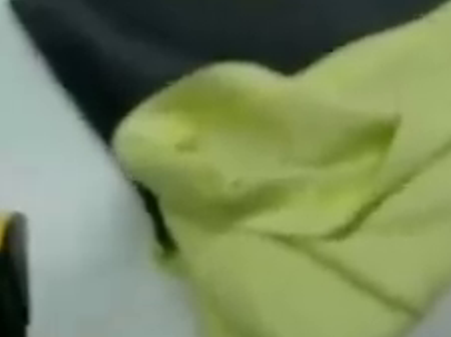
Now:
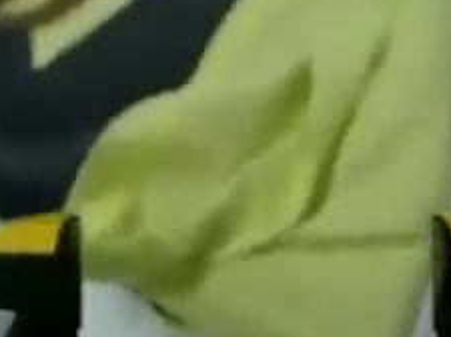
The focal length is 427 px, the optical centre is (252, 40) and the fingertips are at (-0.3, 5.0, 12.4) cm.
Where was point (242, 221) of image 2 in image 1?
[283, 207]
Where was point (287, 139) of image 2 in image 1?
[353, 166]
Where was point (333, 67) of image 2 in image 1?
[414, 133]
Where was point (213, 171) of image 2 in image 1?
[284, 153]
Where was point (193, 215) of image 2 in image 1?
[252, 175]
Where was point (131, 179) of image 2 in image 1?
[212, 116]
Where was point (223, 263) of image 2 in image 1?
[248, 232]
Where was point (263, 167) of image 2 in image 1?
[323, 176]
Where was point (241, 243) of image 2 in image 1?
[271, 224]
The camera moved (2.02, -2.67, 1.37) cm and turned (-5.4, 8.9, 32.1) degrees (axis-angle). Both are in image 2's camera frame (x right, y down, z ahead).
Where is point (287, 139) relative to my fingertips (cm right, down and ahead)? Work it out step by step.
Same point in image 1: (353, 166)
Lens distortion: small
Corrected for the turn = (353, 166) rotated by (5.4, -8.9, -32.1) degrees = (325, 71)
Disparity in y = 71 - 139 = -68 px
Pixels from centre = 71 - 40 = 31 px
Depth = (focal length * move down - pixels from centre * move ahead) / disparity = (427 * (-2.67) - 31 * 1.37) / (-68) = (-1140.09 - 42.47) / (-68) = -1182.56 / (-68) = 17.4 cm
Right of the camera = (x - centre x) * depth / focal length = (287 - 252) * 17.4 / 427 = 1.4 cm
Down from the camera = (y - centre y) * depth / focal length = (139 - 40) * 17.4 / 427 = 4.0 cm
From the fingertips = (right, down, depth) - fingertips = (1.4, 4.0, 17.4) - (-0.3, 5.0, 12.4) = (1.7, -1.0, 5.0) cm
Between the fingers? no
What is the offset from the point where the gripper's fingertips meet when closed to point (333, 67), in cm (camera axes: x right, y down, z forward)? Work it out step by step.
Same point in image 1: (414, 133)
Lens distortion: noticeable, but triangulation still works here
Corrected for the turn = (414, 133) rotated by (5.4, -8.9, -32.1) degrees = (356, 13)
Disparity in y = 13 - 67 = -54 px
Pixels from centre = 13 - 40 = -27 px
Depth = (focal length * move down - pixels from centre * move ahead) / disparity = (427 * (-2.67) - (-27) * 1.37) / (-54) = (-1140.09 - (-36.99)) / (-54) = -1103.1 / (-54) = 20.4 cm
Right of the camera = (x - centre x) * depth / focal length = (333 - 252) * 20.4 / 427 = 3.9 cm
Down from the camera = (y - centre y) * depth / focal length = (67 - 40) * 20.4 / 427 = 1.3 cm
From the fingertips = (right, down, depth) - fingertips = (3.9, 1.3, 20.4) - (-0.3, 5.0, 12.4) = (4.2, -3.7, 8.0) cm
Between the fingers? no
